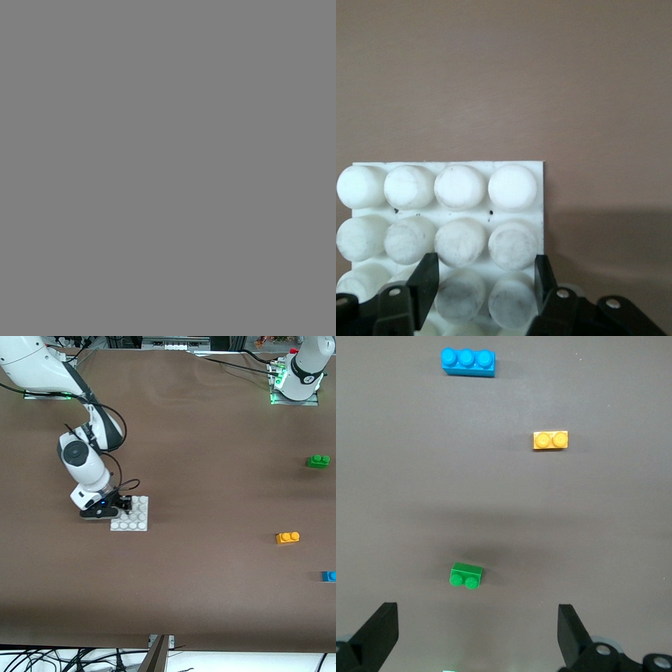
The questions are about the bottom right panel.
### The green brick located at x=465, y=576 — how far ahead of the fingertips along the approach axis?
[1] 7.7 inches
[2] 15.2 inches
2

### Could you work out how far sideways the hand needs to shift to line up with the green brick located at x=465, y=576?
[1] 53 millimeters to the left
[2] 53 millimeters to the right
1

